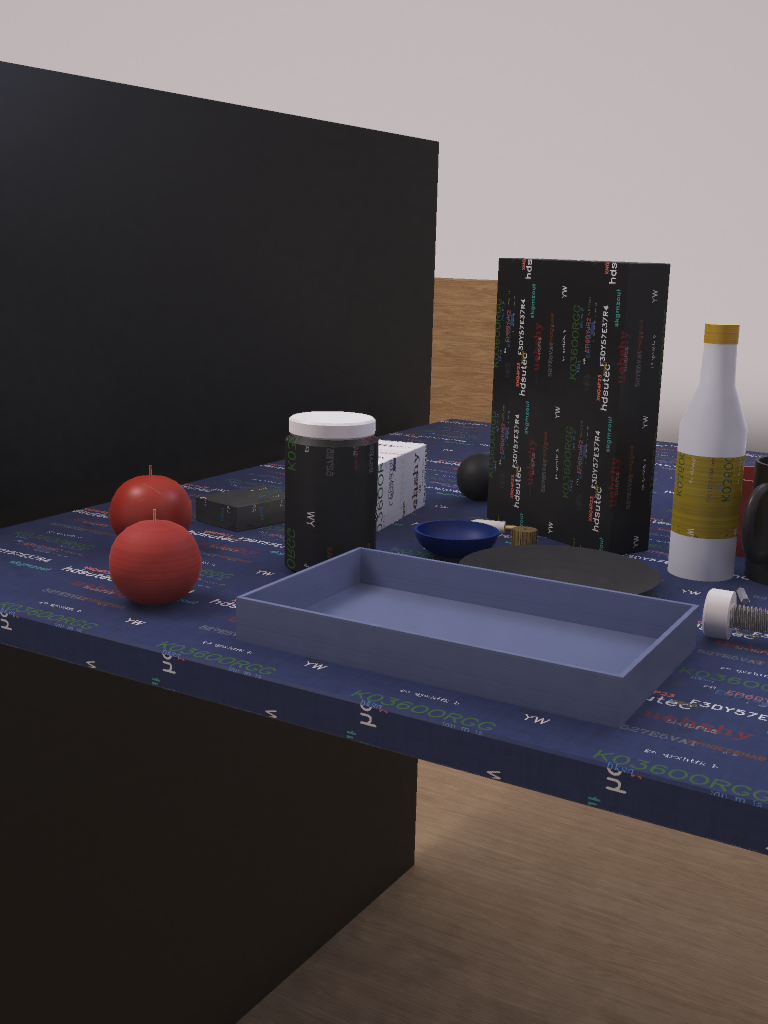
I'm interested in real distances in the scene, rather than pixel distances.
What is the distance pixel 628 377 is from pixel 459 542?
22.4 cm

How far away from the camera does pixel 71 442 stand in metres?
1.324

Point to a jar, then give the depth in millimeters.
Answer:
[329,486], 1010 millimeters

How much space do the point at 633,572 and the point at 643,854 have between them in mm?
1452

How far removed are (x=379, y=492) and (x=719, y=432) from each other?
0.352 meters

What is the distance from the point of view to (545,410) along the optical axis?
1189 millimetres

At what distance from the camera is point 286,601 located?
0.921 metres

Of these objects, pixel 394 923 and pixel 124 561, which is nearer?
pixel 124 561

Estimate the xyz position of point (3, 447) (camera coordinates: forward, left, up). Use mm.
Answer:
(1240, 406, 69)

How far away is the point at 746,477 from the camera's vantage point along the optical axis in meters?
1.211

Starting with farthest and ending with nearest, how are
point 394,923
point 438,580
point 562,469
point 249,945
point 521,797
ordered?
point 521,797 → point 394,923 → point 249,945 → point 562,469 → point 438,580

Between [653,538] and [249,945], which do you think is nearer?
[653,538]

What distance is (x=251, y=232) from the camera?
5.097ft

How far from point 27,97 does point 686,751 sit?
3.089ft

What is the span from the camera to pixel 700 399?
1.045 m

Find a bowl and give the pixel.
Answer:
(455,531)

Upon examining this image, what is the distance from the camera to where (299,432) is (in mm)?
1015

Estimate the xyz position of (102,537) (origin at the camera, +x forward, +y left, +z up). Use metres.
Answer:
(1.163, 0.282, -0.025)

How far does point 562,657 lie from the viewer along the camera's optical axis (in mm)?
848
